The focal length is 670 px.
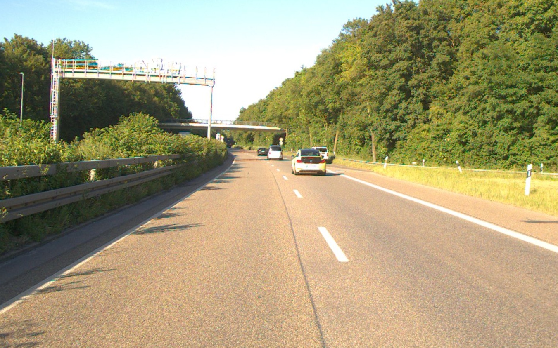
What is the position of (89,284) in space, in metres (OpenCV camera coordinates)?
(-2.11, 1.17, 7.59)

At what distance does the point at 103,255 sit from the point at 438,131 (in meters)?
46.6

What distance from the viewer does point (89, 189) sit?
14.1 metres

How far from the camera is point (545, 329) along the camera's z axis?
5.76 m

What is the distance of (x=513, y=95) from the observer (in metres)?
44.5

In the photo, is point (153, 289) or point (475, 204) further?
point (475, 204)

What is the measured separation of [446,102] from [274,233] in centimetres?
5075

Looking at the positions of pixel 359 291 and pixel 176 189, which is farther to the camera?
pixel 176 189

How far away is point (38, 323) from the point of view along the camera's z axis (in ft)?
19.6

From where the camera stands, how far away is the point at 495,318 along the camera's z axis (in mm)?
6192

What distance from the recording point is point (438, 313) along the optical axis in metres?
6.31

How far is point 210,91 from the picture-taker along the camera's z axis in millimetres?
70033

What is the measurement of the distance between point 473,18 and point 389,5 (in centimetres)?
896

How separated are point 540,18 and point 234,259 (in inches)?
1638

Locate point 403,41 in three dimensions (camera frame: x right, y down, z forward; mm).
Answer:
(12896, -13144, 68225)

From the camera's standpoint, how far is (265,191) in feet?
78.3

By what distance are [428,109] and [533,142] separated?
19.7 m

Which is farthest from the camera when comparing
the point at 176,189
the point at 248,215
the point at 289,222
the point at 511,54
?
the point at 511,54

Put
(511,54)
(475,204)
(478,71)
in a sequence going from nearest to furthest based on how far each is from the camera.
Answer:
(475,204) < (511,54) < (478,71)

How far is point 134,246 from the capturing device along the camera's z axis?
10.5m

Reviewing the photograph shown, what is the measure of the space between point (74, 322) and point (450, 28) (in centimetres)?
5731

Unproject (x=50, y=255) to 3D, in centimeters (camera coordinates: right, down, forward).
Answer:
(-321, 108, 955)

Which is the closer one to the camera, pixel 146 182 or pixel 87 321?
pixel 87 321
